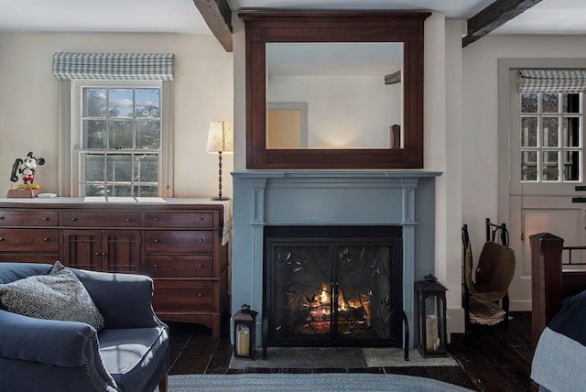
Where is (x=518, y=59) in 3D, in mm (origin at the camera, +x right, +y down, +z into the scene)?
(1993, -1209, 4086)

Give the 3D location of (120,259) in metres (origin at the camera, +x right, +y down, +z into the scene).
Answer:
(-1.32, 0.49, 3.53)

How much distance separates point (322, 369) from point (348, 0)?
2.45 meters

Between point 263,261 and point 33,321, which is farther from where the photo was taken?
point 263,261

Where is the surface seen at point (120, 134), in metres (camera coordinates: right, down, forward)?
(-1.53, -0.55, 4.11)

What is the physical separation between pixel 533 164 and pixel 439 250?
1.51m

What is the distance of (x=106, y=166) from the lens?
410 centimetres

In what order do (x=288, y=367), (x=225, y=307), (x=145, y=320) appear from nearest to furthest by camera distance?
(x=145, y=320) < (x=288, y=367) < (x=225, y=307)

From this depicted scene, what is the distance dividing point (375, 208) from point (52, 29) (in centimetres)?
310

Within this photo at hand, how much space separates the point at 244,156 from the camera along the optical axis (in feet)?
11.1

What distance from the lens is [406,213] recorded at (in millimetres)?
3354

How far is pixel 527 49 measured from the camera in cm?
409

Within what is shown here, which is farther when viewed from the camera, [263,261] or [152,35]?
[152,35]

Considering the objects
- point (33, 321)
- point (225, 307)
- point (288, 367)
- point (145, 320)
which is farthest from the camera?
point (225, 307)

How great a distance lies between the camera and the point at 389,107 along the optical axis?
3375 millimetres

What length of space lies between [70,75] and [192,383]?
2783mm

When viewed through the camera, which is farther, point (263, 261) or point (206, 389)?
point (263, 261)

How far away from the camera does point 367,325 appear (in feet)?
11.1

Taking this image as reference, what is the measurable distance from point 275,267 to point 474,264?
1902mm

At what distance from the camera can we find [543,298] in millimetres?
2295

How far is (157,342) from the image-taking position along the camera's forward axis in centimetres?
221

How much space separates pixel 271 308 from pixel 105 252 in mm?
1334

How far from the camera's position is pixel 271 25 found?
334 cm
